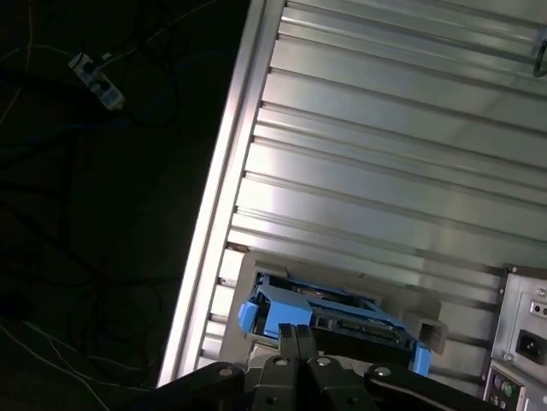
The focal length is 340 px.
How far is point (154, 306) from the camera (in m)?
1.188
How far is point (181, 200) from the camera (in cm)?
119.4
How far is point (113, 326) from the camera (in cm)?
118.8
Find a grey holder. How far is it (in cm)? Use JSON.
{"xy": [410, 301], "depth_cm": 36.0}
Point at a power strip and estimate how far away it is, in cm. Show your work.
Location: (97, 77)
Endpoints: (74, 57), (121, 108)
Apparent span = sqrt((121 - 74)^2 + (108 - 57)^2) = 69 px
Actual span: about 24.2 cm
Depth = focal length * actual span / apparent span = 340 * 24.2 / 69 = 119.2 cm
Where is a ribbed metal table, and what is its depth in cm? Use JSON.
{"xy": [385, 128], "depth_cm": 37.3}
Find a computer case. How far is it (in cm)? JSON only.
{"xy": [521, 343], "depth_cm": 33.1}
